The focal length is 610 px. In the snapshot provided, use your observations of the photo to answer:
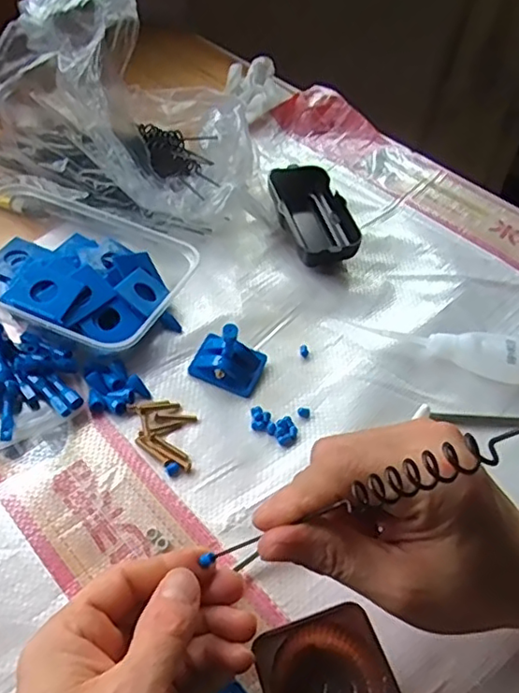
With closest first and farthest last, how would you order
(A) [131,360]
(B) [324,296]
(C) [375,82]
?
(A) [131,360] → (B) [324,296] → (C) [375,82]

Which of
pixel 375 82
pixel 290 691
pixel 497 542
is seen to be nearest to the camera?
pixel 497 542

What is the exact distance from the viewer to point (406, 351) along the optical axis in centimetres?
41.4

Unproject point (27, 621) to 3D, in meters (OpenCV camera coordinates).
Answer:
(-0.111, 0.132, 0.292)

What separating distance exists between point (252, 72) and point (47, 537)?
509 mm

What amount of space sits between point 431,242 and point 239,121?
0.185 metres

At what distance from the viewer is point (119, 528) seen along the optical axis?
326 millimetres

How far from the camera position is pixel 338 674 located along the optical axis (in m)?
0.282

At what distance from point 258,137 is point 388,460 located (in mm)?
452

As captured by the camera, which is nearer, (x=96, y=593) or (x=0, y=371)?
(x=96, y=593)

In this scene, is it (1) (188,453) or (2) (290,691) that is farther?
(1) (188,453)

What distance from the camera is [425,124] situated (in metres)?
1.608

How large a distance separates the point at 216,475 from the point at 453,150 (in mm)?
1541

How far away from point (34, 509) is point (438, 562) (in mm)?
214

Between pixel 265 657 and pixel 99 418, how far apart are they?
0.173 m

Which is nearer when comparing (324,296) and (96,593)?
(96,593)

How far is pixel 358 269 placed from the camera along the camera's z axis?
0.480 m

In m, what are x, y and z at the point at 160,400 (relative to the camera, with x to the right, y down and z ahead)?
(-0.062, 0.034, 0.380)

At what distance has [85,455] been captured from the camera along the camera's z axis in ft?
1.160

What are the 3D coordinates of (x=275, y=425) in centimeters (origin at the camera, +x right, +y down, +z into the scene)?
(1.0, 4.8, 37.2)

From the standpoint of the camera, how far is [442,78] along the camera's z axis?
1504mm

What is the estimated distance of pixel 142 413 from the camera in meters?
0.373

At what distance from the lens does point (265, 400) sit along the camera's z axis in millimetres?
390
